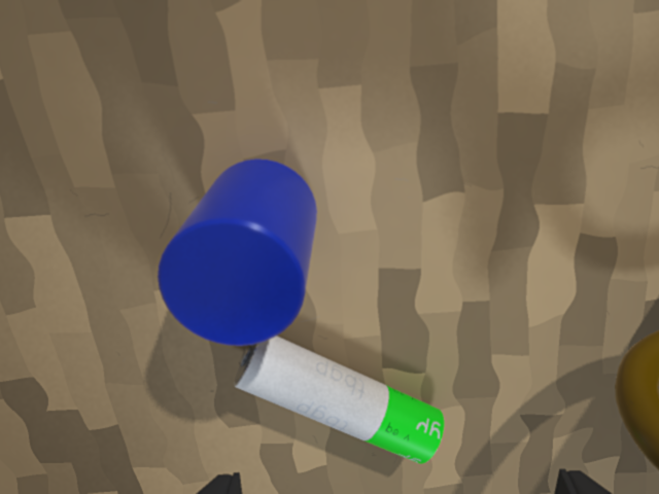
(1) Find the distance between the battery at (x=340, y=398) and the camera.
(a) 8.4 cm (b) 15.8 cm
Solution: (b)
(2) What's the range from the camera to pixel (x=60, y=127)?
(a) 6.6 cm (b) 14.4 cm (c) 9.8 cm
Solution: (b)
(3) What's the distance from my viewpoint to pixel (x=473, y=213)?
(a) 14.9 cm (b) 30.1 cm (c) 21.2 cm (d) 10.5 cm
Solution: (a)
